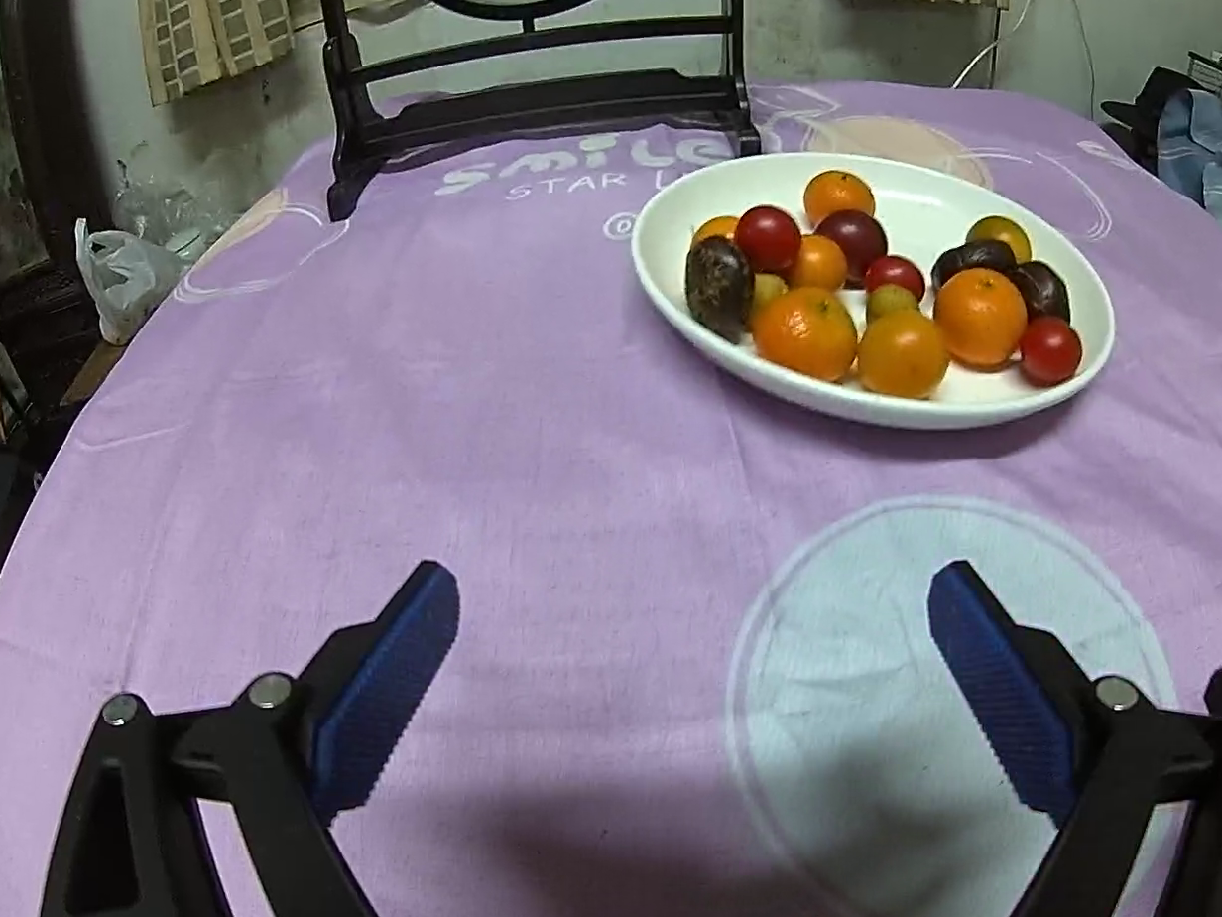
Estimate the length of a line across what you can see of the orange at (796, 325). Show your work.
Physical span ≈ 4.2 cm
Edge pixels: (758, 313), (856, 346)
Apparent span = √((856 − 758)² + (346 − 313)²) = 103 px
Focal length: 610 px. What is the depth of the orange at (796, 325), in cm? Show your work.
Depth = focal length × physical span ÷ apparent span = 610 × 4.2 ÷ 103 = 24.9 cm
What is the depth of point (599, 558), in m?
0.20
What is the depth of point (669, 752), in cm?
15.3
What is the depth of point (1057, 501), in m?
0.21
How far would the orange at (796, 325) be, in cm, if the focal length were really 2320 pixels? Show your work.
Depth = focal length × physical span ÷ apparent span = 2320 × 4.2 ÷ 103 = 94.6 cm
